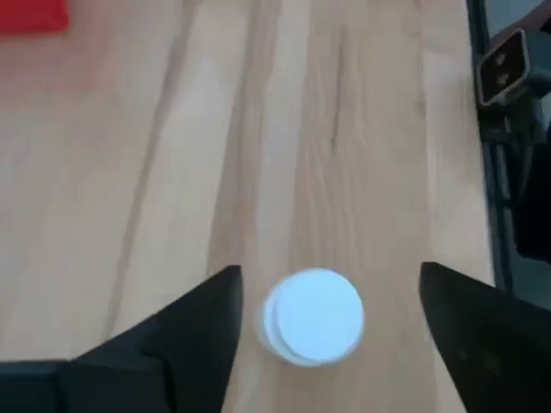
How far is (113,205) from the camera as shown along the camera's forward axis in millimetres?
223

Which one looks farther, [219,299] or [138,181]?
[138,181]

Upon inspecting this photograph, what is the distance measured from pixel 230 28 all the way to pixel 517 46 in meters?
0.207

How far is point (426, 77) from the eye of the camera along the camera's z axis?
300 millimetres

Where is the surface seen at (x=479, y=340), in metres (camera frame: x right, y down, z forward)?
(0.043, 0.028, 0.075)

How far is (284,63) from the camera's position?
277 mm

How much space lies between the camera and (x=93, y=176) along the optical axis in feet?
0.742

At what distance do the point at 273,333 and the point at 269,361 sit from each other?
0.065 m

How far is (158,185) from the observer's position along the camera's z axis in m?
0.232

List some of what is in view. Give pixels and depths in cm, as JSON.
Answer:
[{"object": "white pill bottle", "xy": [315, 318], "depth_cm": 15.4}]

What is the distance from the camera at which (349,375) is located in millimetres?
217

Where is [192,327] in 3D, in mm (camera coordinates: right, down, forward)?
(-15, 23, 70)

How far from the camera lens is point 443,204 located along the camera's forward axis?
0.266 m

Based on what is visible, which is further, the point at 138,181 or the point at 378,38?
the point at 378,38

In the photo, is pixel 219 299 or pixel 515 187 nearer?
pixel 219 299

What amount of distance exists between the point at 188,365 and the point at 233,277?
0.104 ft

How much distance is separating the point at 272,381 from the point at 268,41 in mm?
234

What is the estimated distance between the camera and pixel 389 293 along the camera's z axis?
23.8 cm
